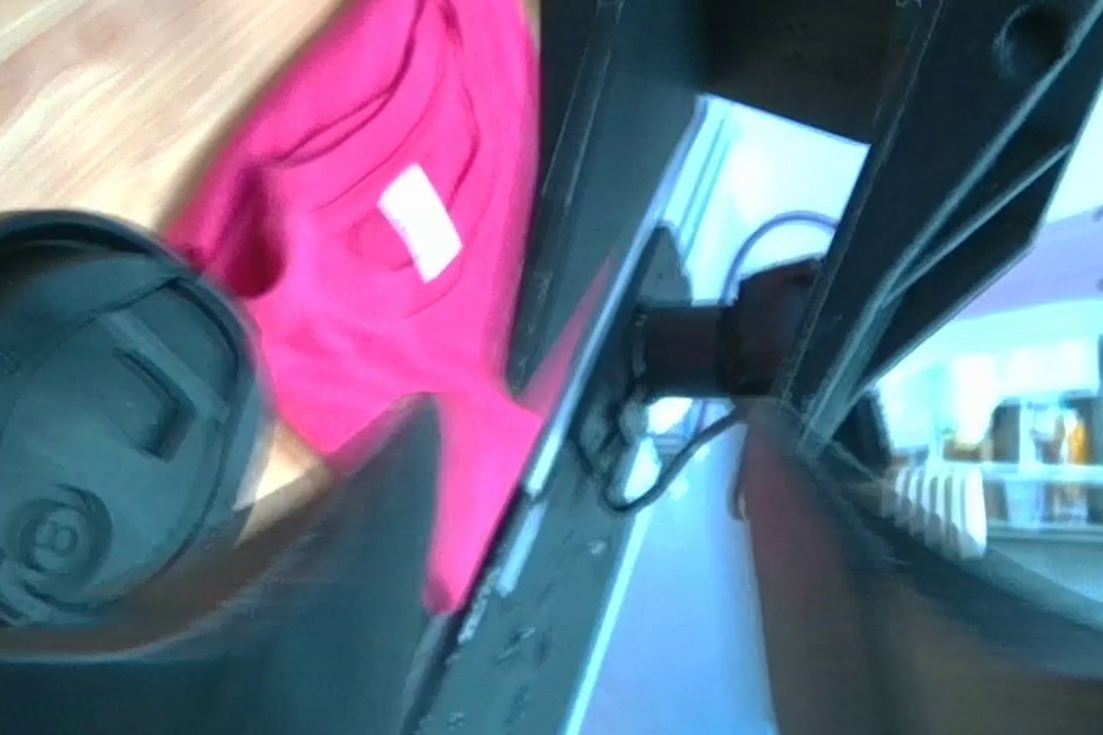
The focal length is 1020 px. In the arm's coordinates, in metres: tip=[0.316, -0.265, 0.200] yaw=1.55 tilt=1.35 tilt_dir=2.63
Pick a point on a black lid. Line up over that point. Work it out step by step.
Black lid: at (41, 401)
Spot straight below the gripper: (118, 423)
Offset right in the image ≈ -0.017 m
Offset up in the image ≈ 0.003 m
Image right, in the arm's axes = (cos(yaw), sin(yaw)) = (cos(1.55), sin(1.55)) = (0.021, 1.000)
Image up, in the arm's axes = (-sin(yaw), cos(yaw)) = (-1.000, 0.021)
Move = offset right * image right + offset up * image up = -0.017 * (0.021, 1.000) + 0.003 * (-1.000, 0.021) = (-0.003, -0.017) m
Target = tip + move = (0.316, -0.265) + (-0.003, -0.017) = (0.313, -0.282) m
Length of the move = sqrt((-0.003)^2 + (-0.017)^2) = 0.017 m
Already lined up (within 0.02 m)? 0.017 < 0.02, so yes
